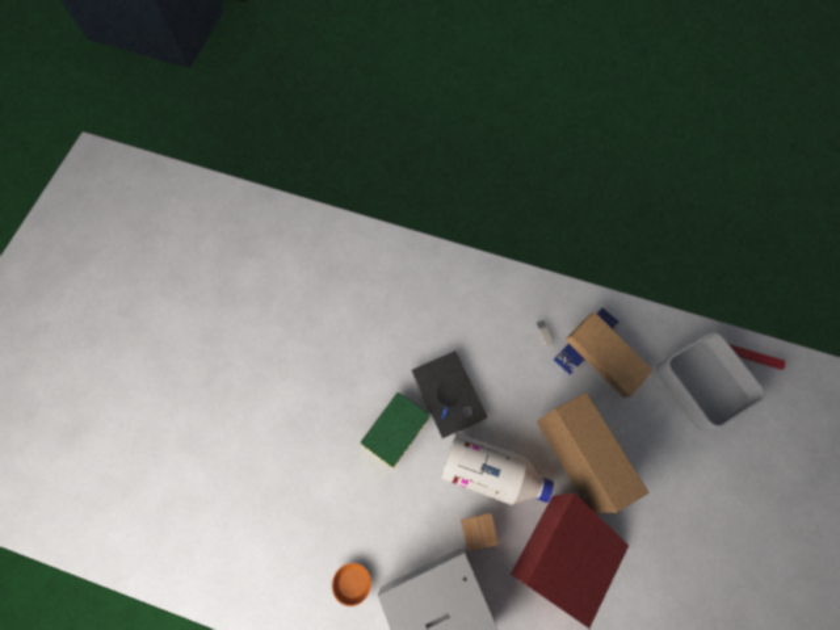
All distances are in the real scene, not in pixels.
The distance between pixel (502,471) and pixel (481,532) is 82 mm.
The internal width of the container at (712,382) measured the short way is 93 mm.
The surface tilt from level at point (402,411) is 0 deg.
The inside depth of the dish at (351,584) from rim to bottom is 13 mm.
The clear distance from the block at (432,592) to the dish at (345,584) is 12 mm.
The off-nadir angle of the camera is 20 deg.
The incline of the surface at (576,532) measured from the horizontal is 43 deg.
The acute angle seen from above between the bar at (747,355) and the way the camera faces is 74 deg.
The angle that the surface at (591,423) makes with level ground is 0 deg.
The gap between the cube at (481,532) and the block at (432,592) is 9 mm.
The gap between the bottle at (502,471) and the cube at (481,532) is 20 mm.
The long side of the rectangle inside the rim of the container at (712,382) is 109 mm.
